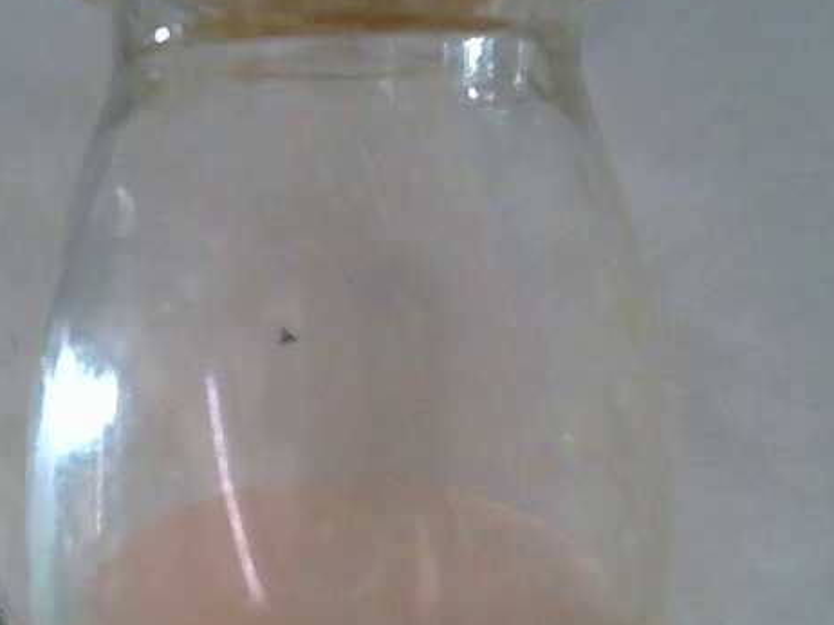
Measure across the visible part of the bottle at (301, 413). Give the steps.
Physical size ≈ 16.8 cm
Edge pixels: (35, 413), (661, 413)
Size in pixels = 661 − 35 = 626 px
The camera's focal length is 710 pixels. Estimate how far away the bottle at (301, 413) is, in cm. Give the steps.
Distance from the camera = focal length × physical size ÷ size in pixels = 710 × 16.8 ÷ 626 = 19.1 cm
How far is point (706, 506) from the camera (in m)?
0.178
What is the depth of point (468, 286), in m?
0.179
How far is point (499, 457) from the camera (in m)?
0.183
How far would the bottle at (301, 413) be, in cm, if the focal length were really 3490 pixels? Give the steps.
Distance from the camera = focal length × physical size ÷ size in pixels = 3490 × 16.8 ÷ 626 = 93.7 cm
